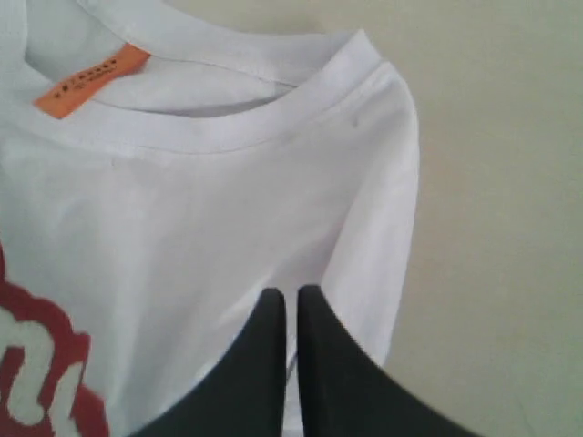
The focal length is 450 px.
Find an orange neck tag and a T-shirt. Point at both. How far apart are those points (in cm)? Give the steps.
Orange neck tag: at (76, 90), depth: about 21.8 cm
T-shirt: at (240, 167), depth: about 21.1 cm
Offset across the image: about 8.8 cm
Depth offset = 21.8 - 21.1 = 0.7 cm
Total distance = sqrt(offset across the image^2 + depth offset^2) = sqrt(8.8^2 + 0.7^2) = 8.8 cm
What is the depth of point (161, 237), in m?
0.213
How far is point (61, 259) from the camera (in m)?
0.215
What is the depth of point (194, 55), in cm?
21.7
